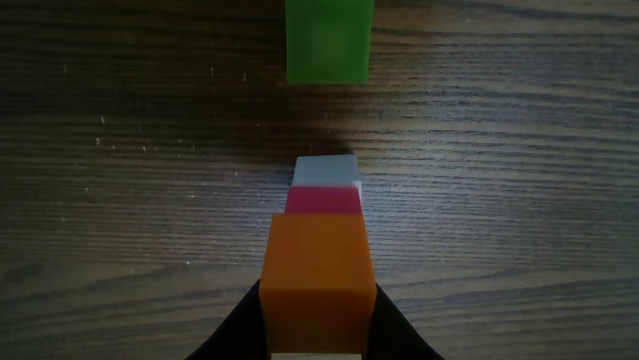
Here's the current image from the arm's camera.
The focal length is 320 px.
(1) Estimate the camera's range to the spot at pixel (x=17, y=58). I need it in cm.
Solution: About 12.7 centimetres from the camera.
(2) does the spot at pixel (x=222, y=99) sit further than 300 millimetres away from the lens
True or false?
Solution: false
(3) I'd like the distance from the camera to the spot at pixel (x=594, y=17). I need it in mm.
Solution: Its depth is about 116 millimetres.
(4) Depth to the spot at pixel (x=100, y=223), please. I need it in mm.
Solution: Approximately 160 millimetres.
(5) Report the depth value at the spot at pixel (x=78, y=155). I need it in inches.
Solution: Approximately 5.7 inches.
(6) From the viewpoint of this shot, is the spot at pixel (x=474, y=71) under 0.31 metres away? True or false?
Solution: true
